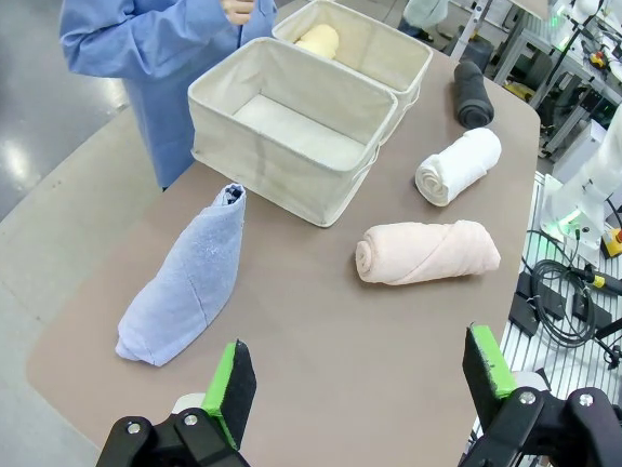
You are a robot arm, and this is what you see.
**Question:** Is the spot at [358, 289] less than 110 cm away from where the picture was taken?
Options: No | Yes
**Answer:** Yes

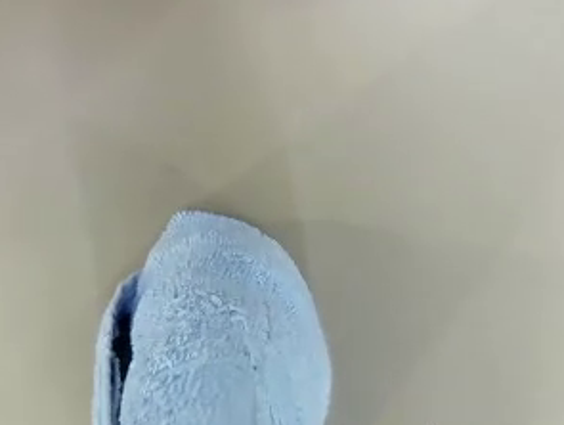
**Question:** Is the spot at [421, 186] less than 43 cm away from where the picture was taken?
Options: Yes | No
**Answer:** Yes

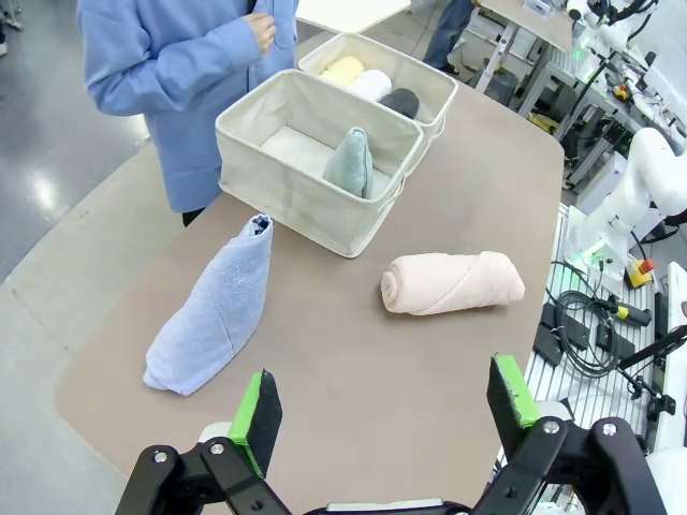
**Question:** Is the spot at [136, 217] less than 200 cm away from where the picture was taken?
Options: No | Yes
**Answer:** Yes

